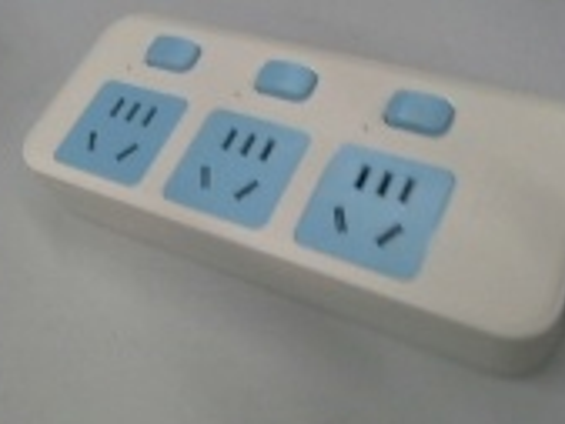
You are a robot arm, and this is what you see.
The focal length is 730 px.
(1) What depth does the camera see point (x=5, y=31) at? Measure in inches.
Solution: 12 inches
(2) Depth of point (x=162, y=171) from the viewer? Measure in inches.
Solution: 8 inches
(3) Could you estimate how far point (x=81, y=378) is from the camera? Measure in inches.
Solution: 9 inches
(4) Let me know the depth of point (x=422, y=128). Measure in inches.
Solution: 8 inches
